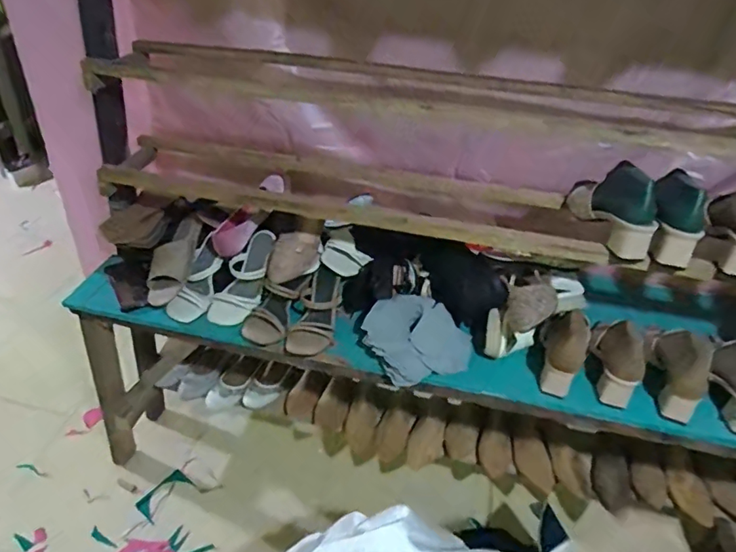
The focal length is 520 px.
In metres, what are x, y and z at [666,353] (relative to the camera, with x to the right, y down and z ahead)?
(0.545, 0.142, 1.001)

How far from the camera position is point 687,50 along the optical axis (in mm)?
1012

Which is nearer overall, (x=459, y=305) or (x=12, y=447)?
(x=459, y=305)

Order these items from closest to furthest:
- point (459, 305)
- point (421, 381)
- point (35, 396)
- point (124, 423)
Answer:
point (421, 381) < point (459, 305) < point (124, 423) < point (35, 396)

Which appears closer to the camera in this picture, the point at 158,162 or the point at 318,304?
the point at 318,304

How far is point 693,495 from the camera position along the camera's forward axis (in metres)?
1.256

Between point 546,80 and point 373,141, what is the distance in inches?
15.14

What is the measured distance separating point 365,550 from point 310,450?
85.0 centimetres

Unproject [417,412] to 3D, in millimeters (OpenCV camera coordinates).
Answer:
(124, 354, 1354)

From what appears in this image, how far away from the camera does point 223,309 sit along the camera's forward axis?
106.1cm

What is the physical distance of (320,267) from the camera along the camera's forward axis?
109.3 cm

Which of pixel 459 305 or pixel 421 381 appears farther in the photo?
pixel 459 305

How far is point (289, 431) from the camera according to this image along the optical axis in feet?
5.207

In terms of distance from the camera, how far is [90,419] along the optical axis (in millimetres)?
1534

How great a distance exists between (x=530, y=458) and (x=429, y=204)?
0.665 m

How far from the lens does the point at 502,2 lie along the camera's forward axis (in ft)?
3.339

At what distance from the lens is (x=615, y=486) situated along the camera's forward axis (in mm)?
1311

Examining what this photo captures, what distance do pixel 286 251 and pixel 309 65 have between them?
1.310 feet

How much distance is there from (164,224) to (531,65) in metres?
0.854

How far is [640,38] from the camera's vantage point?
1000mm

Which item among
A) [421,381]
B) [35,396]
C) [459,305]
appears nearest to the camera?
[421,381]

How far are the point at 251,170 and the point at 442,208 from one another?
538 mm

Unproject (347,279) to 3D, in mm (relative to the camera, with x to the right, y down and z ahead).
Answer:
(-47, 8, 1109)
